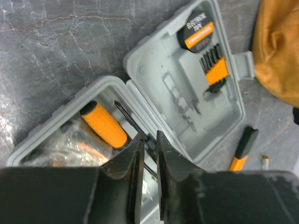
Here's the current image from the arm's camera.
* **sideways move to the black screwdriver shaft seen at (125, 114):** left by 2.6 centimeters
